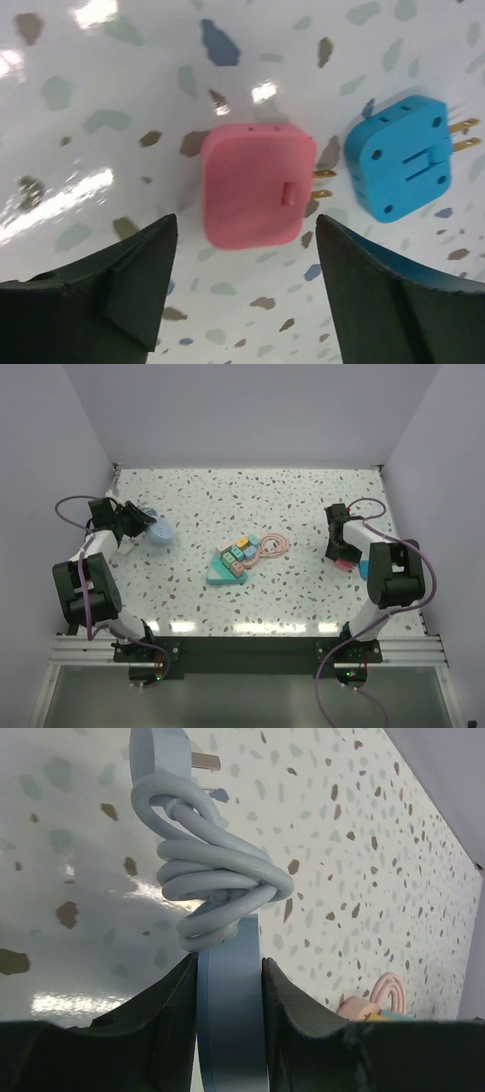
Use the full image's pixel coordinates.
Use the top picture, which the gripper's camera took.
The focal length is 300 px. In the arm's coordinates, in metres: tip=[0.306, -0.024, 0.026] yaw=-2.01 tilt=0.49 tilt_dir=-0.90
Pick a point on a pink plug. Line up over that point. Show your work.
Pink plug: at (257, 186)
Going straight down, the gripper lands at: (244, 220)
Gap right in the image ≈ 0.006 m
Gap up in the image ≈ 0.018 m
Image right, in the arm's axes = (cos(yaw), sin(yaw)) = (cos(-2.01), sin(-2.01)) = (-0.425, -0.905)
Image up, in the arm's axes = (-sin(yaw), cos(yaw)) = (0.905, -0.425)
Move = gap right × image right + gap up × image up = 0.006 × (-0.425, -0.905) + 0.018 × (0.905, -0.425) = (0.014, -0.013) m
Goal = tip + move = (0.306, -0.024) + (0.014, -0.013) = (0.320, -0.037) m
Distance to move = √(0.014² + (-0.013)²) = 0.019 m
Lined up already (within 0.02 m)? 0.019 < 0.02, so yes
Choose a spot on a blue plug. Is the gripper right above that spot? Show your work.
Blue plug: at (401, 162)
Going straight down, the gripper lands at: (244, 220)
Gap right in the image ≈ 0.086 m
Gap up in the image ≈ 0.023 m
Image right, in the arm's axes = (cos(yaw), sin(yaw)) = (cos(-2.01), sin(-2.01)) = (-0.425, -0.905)
Image up, in the arm's axes = (-sin(yaw), cos(yaw)) = (0.905, -0.425)
Move = gap right × image right + gap up × image up = 0.086 × (-0.425, -0.905) + 0.023 × (0.905, -0.425) = (-0.016, -0.088) m
Goal = tip + move = (0.306, -0.024) + (-0.016, -0.088) = (0.290, -0.112) m
Distance to move = √((-0.016)² + (-0.088)²) = 0.089 m
Lined up (within 0.02 m)? 0.089 ≥ 0.02, so no
